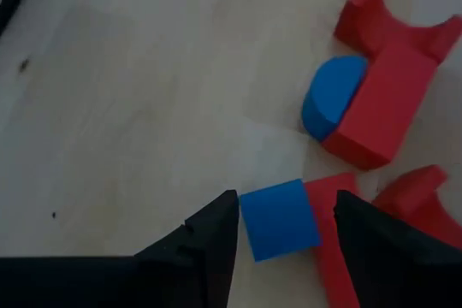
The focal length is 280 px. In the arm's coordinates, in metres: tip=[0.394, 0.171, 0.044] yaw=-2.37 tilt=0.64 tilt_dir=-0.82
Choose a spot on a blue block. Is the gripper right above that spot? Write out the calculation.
Blue block: pixel (279, 219)
Spot straight below the gripper: (279, 206)
Error right in the picture ≈ 0.000 m
Error up in the picture ≈ -0.006 m
Picture right, in the arm's axes = (cos(yaw), sin(yaw)) = (cos(-2.37), sin(-2.37)) = (-0.717, -0.697)
Picture up, in the arm's axes = (-sin(yaw), cos(yaw)) = (0.697, -0.717)
Move = error right × picture right + error up × picture up = 0.000 × (-0.717, -0.697) + (-0.006) × (0.697, -0.717) = (-0.004, 0.004) m
New position = tip + move = (0.394, 0.171) + (-0.004, 0.004) = (0.390, 0.175) m
Length of the move = √((-0.004)² + 0.004²) = 0.006 m
Lined up (within 0.02 m)? 0.006 < 0.02, so yes
